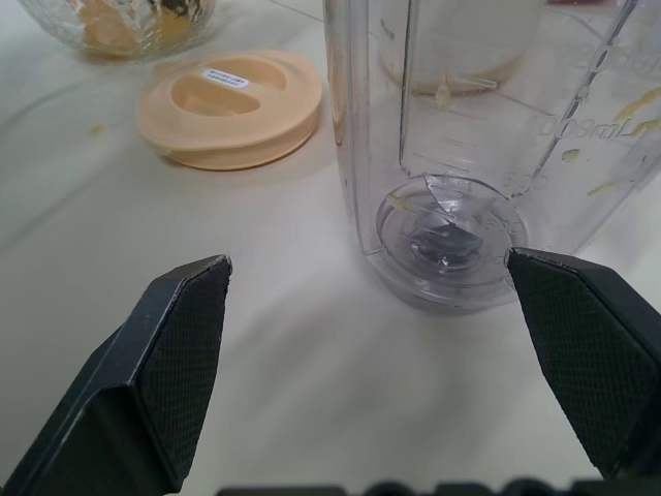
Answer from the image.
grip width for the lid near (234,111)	12 centimetres
